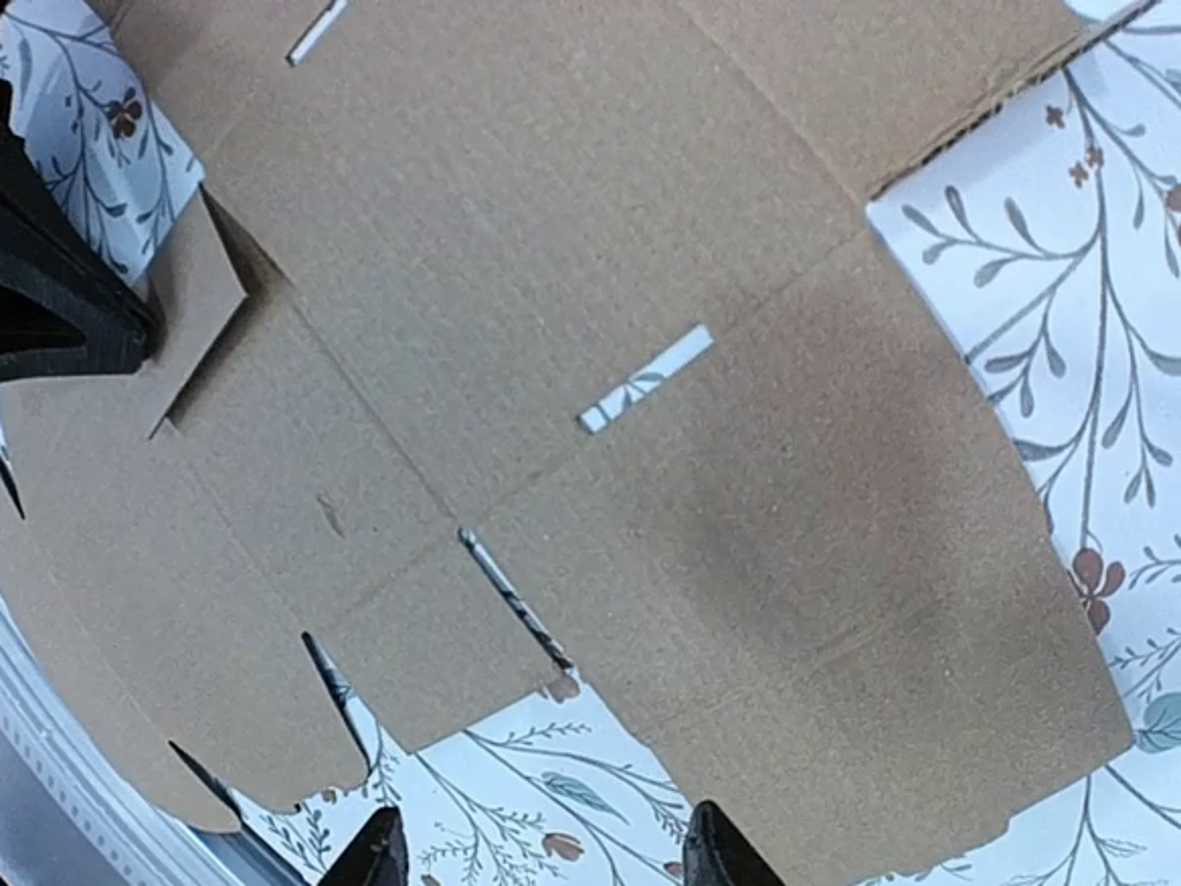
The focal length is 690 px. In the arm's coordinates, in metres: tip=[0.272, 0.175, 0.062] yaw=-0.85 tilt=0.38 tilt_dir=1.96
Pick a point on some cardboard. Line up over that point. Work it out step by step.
Cardboard: pixel (474, 213)
Where the gripper would land: (634, 653)
Error right in the picture ≈ -0.033 m
Error up in the picture ≈ 0.090 m
Picture right, in the arm's axes = (cos(yaw), sin(yaw)) = (cos(-0.85), sin(-0.85)) = (0.660, -0.751)
Picture up, in the arm's axes = (-sin(yaw), cos(yaw)) = (0.751, 0.660)
Move = error right · picture right + error up · picture up = -0.033 · (0.660, -0.751) + 0.090 · (0.751, 0.660) = (0.046, 0.084) m
Target = tip + move = (0.272, 0.175) + (0.046, 0.084) = (0.318, 0.259) m
Distance to move = √(0.046² + 0.084²) = 0.096 m
Lined up before the move (within 0.02 m)? 0.096 ≥ 0.02, so no
